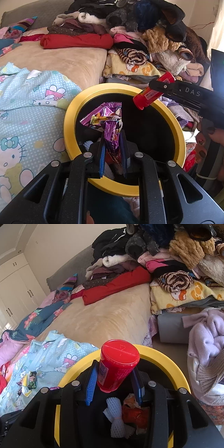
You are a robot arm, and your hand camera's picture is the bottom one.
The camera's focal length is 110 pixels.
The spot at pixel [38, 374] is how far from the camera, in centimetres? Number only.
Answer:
33.2
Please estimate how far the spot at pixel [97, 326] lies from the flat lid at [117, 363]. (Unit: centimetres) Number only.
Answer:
34.6
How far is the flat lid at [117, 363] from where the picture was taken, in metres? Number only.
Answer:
0.081
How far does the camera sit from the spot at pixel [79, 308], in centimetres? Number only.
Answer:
77.3
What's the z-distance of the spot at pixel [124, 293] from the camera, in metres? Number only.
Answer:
0.580
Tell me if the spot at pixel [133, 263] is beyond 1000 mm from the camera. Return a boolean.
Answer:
false
